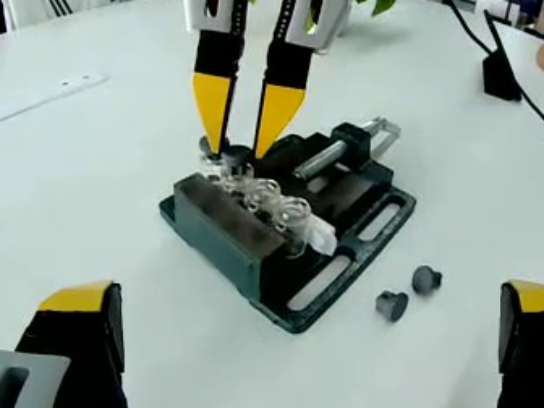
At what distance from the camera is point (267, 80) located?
164 millimetres

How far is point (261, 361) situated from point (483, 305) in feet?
0.47

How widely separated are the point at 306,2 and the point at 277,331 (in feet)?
0.57

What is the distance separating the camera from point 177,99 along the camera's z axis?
385 mm

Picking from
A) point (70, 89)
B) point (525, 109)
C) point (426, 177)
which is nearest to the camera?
point (426, 177)

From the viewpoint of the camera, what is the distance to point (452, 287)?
20.3cm

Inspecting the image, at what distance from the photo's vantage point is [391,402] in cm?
14.9

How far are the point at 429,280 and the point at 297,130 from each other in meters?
0.21

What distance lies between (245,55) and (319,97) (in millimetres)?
181

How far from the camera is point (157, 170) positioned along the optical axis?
0.28 meters

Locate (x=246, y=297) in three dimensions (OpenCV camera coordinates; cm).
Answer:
(-1.5, 5.5, 19.7)

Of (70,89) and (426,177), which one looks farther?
(70,89)

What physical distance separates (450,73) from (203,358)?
597 millimetres

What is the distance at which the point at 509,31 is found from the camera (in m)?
1.07

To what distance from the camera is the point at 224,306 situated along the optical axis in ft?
0.63

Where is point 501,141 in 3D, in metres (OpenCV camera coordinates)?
(0.281, -0.067, 0.349)

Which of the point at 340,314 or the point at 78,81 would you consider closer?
the point at 340,314

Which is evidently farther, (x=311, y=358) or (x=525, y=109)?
(x=525, y=109)

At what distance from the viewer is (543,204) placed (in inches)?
10.31

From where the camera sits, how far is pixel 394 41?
65.9 cm

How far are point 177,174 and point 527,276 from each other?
0.29 meters

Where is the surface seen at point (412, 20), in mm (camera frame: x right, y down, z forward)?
(444, -576, 910)

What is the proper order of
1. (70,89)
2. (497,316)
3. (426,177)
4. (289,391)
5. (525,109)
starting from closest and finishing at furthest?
1. (289,391)
2. (497,316)
3. (426,177)
4. (70,89)
5. (525,109)
